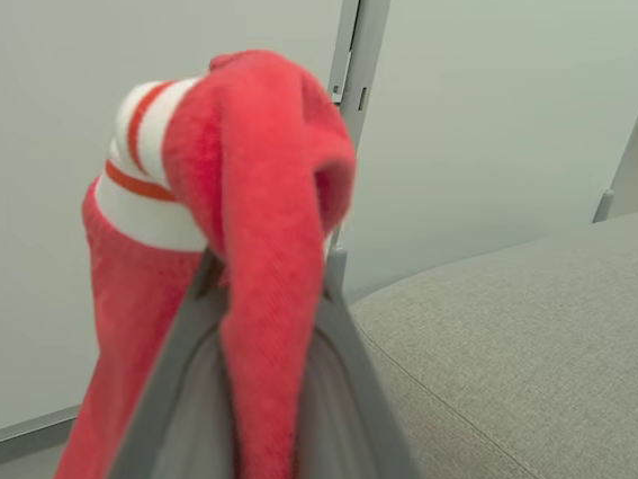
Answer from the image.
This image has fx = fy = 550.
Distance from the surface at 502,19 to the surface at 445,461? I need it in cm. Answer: ~72.9 centimeters
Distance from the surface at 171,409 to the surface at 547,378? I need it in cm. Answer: ~48.6 centimeters
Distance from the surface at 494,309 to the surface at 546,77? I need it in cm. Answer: ~67.7 centimeters
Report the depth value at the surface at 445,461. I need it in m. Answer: ~0.463 meters
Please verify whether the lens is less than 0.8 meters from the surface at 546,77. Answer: nope
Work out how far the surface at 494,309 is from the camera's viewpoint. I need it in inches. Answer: ~22.6 inches
